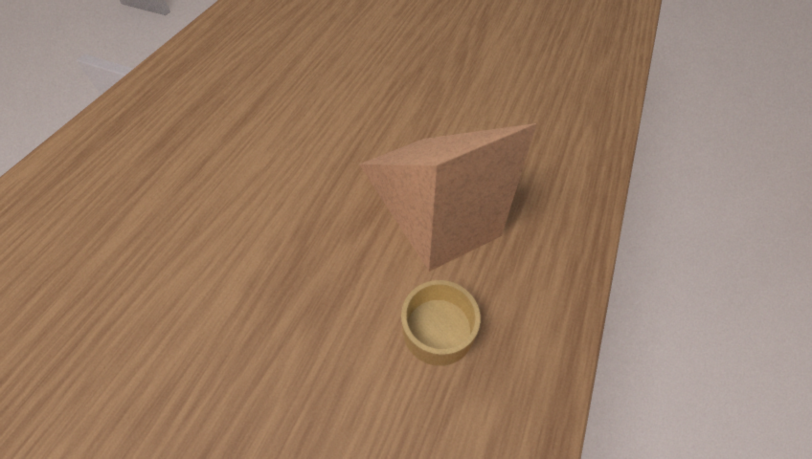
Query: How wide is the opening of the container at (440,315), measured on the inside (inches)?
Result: 1.7 inches.
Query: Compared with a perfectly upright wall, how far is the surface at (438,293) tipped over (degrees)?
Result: 1°.
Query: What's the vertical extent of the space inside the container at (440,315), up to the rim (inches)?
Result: 0.9 inches.
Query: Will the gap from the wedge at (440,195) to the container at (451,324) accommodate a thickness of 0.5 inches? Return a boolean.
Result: True
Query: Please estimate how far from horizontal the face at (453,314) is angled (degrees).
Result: 0°.
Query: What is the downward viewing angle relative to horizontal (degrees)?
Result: 56°.
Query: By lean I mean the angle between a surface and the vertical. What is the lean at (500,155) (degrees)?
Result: 0°.
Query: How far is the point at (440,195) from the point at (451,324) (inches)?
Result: 3.8 inches.
